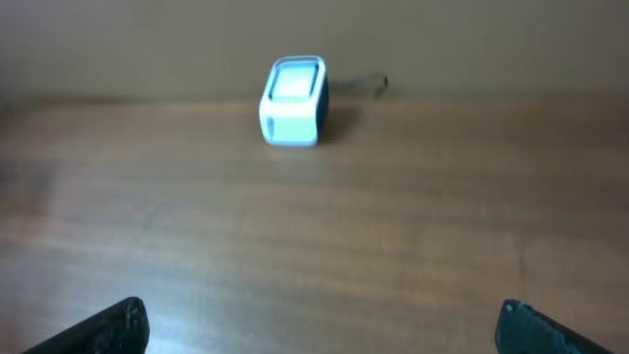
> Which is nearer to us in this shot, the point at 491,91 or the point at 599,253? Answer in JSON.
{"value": "point at 599,253"}
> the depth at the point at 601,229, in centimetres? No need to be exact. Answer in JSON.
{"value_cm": 35}
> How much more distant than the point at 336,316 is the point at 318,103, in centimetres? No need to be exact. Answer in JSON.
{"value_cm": 20}
